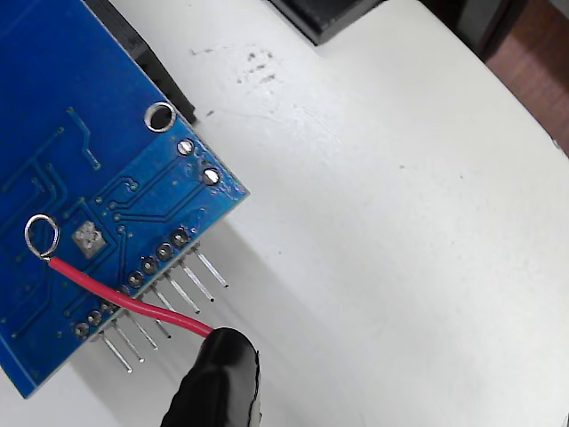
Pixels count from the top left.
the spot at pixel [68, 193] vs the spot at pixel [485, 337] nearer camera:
the spot at pixel [68, 193]
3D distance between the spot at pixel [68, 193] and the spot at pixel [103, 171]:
0.9 centimeters
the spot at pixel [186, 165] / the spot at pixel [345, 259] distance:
6.4 centimeters
